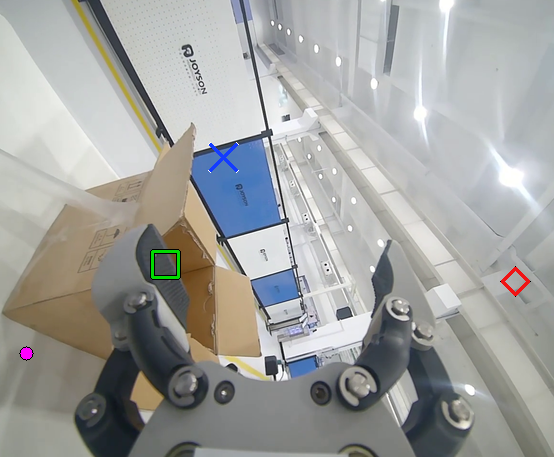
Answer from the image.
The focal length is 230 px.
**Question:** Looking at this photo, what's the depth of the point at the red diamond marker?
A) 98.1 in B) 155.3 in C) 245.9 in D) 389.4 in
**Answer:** B

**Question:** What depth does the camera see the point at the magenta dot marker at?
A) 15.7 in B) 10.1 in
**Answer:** B

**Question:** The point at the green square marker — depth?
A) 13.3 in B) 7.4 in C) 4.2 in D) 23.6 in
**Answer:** C

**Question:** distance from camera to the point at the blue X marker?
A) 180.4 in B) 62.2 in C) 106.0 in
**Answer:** C

